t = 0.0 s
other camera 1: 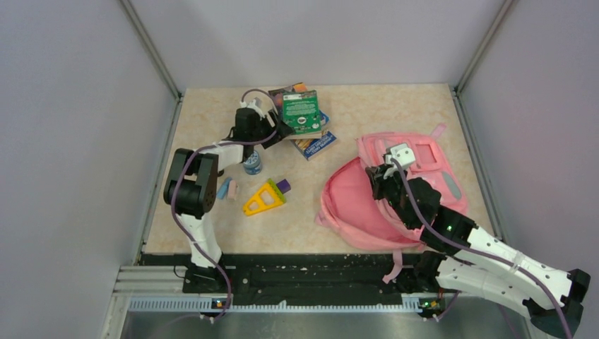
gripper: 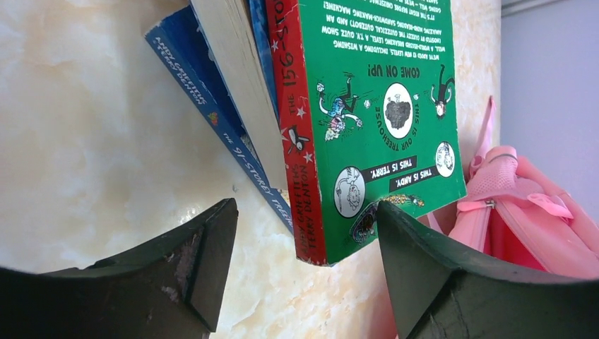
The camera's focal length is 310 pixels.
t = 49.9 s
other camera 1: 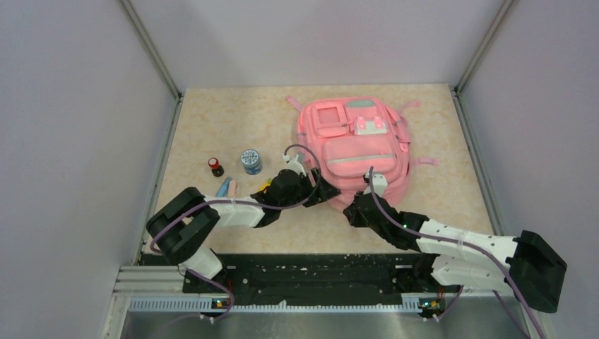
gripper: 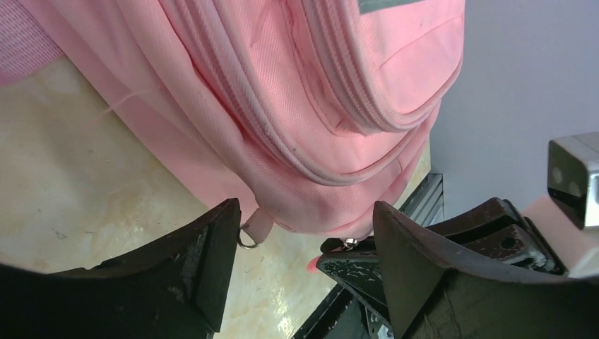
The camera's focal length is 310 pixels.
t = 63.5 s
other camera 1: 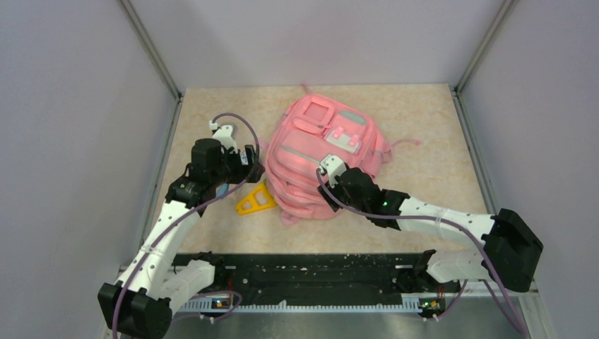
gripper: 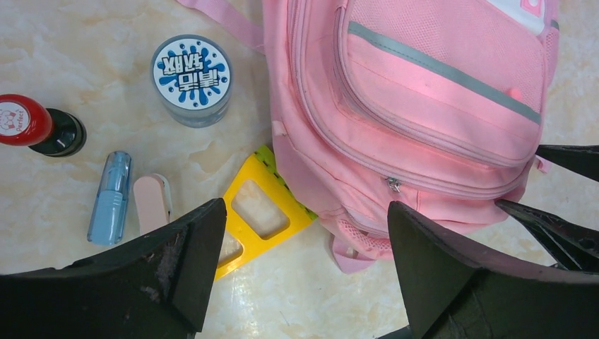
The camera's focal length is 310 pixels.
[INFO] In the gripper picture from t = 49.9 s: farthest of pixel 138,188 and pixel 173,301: Pixel 138,188.
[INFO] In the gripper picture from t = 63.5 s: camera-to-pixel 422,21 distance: 24.3cm.
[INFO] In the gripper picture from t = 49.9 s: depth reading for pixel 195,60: 11.0cm.
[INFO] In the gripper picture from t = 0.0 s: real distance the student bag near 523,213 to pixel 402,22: 29.9cm.
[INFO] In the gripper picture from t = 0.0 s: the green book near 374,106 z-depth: 14.5cm.
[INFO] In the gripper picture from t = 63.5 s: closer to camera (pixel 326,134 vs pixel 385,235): Pixel 326,134.
